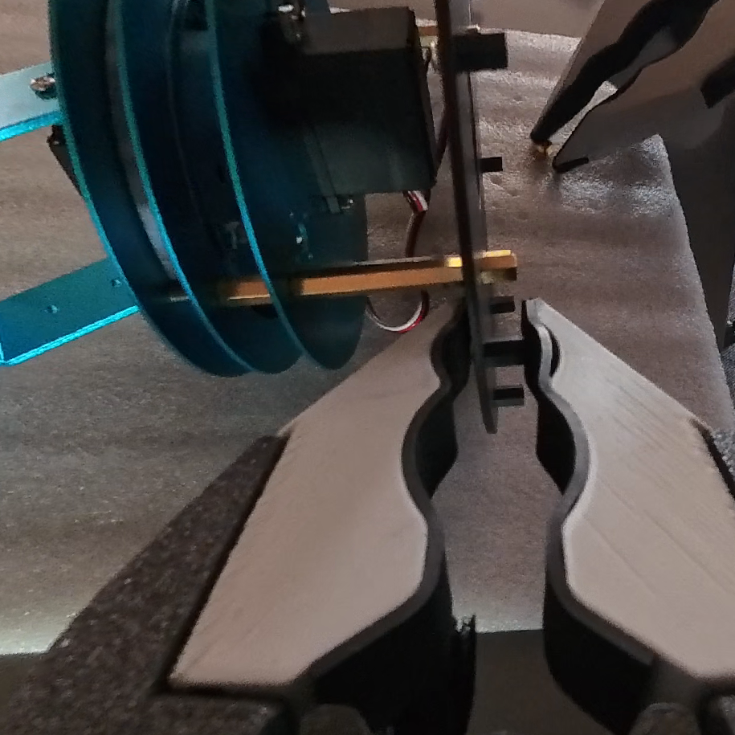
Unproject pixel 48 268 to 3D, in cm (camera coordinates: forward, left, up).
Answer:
(24.4, 10.1, 3.3)

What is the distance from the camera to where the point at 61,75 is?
0.425 feet

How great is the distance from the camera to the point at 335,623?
70mm

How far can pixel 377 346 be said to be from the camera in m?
0.227

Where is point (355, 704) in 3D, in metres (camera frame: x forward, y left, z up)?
(0.070, 0.000, -0.035)

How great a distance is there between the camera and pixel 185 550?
0.083 m

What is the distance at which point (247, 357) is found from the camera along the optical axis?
161 mm

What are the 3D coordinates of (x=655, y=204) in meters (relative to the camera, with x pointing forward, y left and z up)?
(0.259, -0.125, 0.071)

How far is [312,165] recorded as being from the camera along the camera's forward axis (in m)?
0.165

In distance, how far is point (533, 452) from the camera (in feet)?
0.675

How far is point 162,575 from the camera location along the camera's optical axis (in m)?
0.080

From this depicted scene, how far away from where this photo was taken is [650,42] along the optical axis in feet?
0.844
